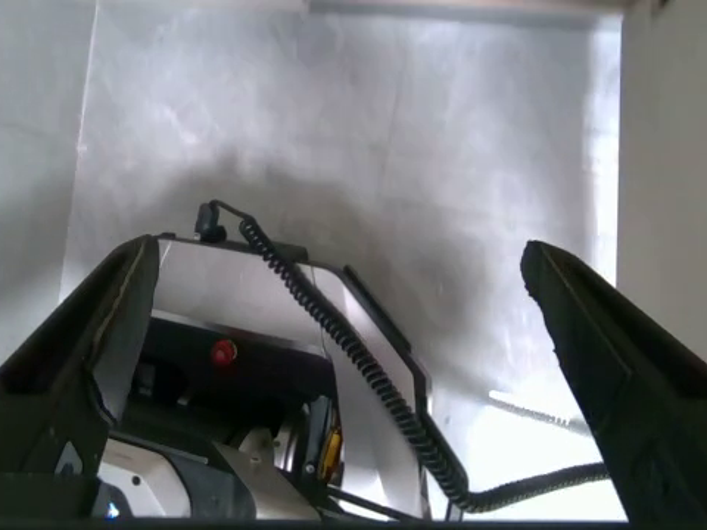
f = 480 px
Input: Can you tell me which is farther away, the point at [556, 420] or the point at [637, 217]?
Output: The point at [556, 420]
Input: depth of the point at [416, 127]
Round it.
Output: 73 cm
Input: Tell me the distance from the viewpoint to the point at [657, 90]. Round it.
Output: 44 cm
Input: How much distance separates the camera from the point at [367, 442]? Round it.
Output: 53 cm
